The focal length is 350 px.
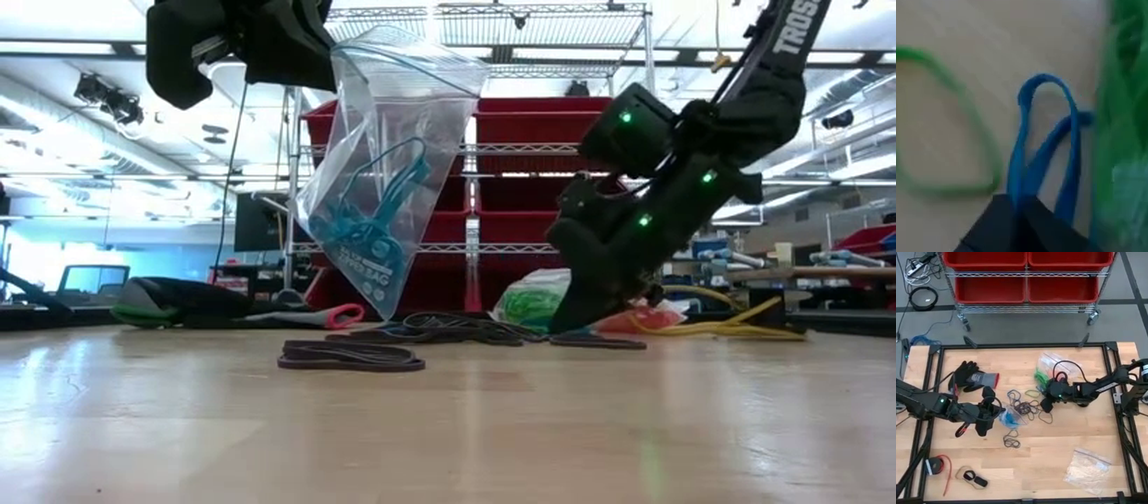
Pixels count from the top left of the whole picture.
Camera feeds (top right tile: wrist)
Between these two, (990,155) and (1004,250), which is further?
(990,155)

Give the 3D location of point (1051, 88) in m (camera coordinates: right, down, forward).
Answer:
(0.010, -0.013, 0.126)

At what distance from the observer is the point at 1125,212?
0.09 m

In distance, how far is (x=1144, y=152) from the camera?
0.09 metres

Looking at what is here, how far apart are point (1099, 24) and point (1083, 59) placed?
0.056 ft

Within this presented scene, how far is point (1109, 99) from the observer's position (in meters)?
0.10

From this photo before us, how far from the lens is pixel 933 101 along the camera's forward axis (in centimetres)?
12.5

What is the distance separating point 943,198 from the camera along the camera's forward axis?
0.11m

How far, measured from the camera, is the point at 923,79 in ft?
0.43

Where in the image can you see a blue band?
(1046, 136)

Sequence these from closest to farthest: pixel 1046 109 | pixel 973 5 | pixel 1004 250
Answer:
pixel 1004 250 → pixel 1046 109 → pixel 973 5

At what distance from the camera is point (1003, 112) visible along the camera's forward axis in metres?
0.12

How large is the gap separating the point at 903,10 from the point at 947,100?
50 millimetres

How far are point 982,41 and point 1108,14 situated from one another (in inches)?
1.89

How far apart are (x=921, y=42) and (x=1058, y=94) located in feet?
0.19

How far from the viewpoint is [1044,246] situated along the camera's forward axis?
0.07 m

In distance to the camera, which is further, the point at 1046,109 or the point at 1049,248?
the point at 1046,109

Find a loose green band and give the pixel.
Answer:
(926, 121)

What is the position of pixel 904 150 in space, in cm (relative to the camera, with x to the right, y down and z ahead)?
(-4.0, 0.8, 11.7)
